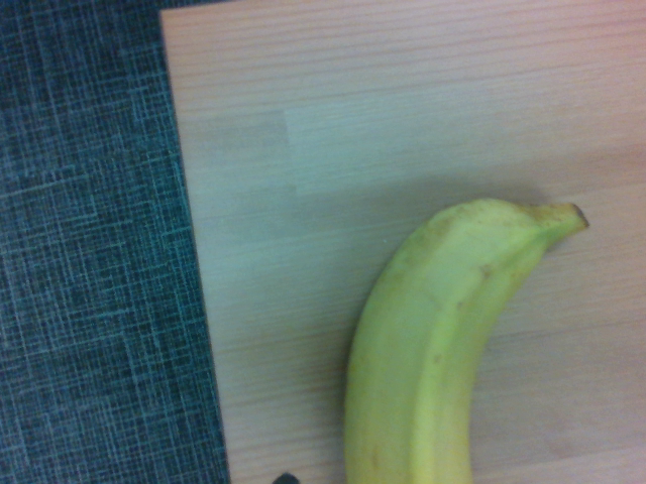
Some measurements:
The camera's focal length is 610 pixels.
Operator: Say the depth of the surface at [34, 335]. (Unit: mm)
Robot: 613
Operator: How far into the scene is the surface at [154, 231], counting from the camera? (Unit: mm)
Robot: 606
Operator: Depth to the surface at [76, 427], please. (Unit: mm)
Robot: 616
Operator: How far from the camera would you say the surface at [37, 452] is? (Unit: mm)
Robot: 616
Operator: what depth is the surface at [37, 293] at
(Unit: mm)
Robot: 610
